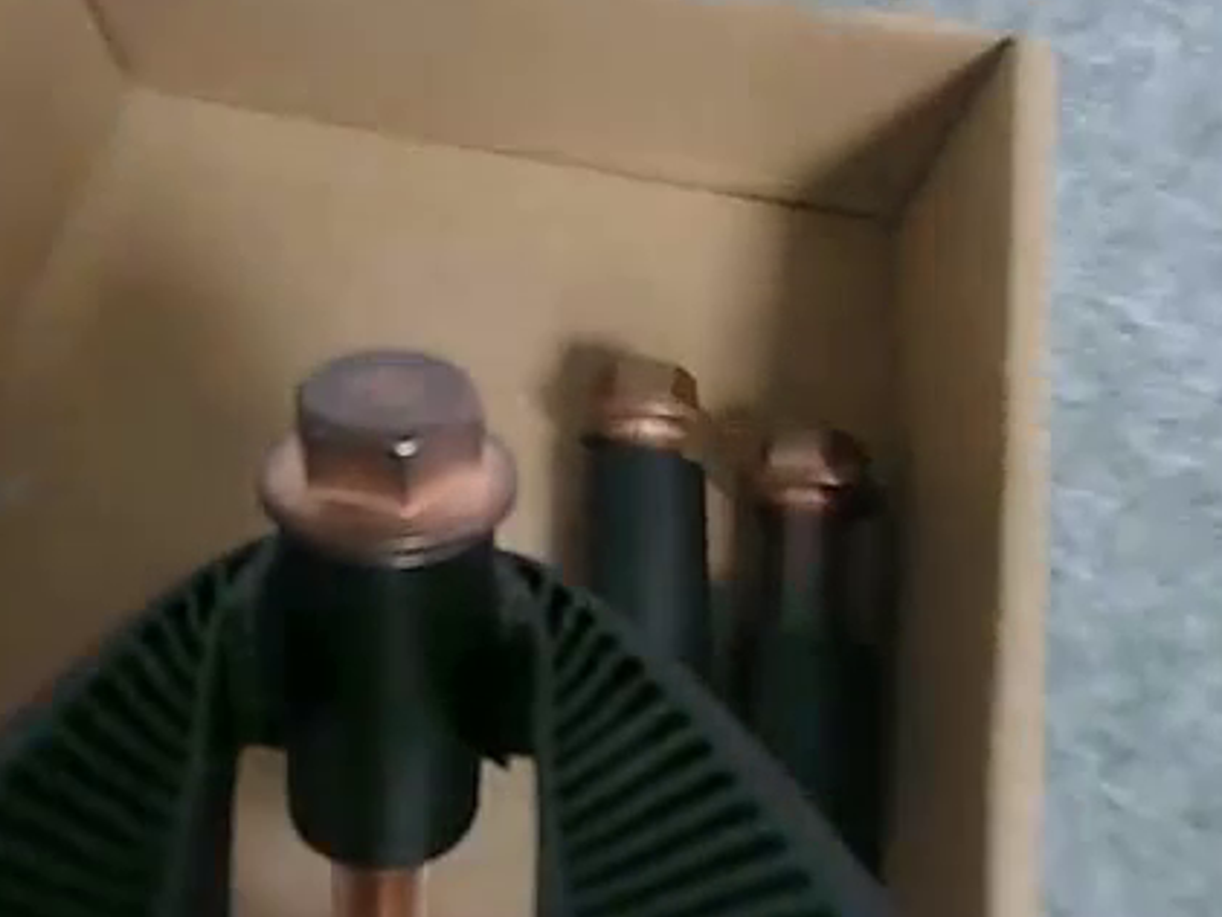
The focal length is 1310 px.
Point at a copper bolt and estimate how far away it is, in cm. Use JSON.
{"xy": [645, 401], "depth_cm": 19.1}
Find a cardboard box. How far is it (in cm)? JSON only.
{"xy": [181, 155], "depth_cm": 23.4}
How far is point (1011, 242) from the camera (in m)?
0.169
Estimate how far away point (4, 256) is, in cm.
21.5
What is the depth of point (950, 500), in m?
0.170
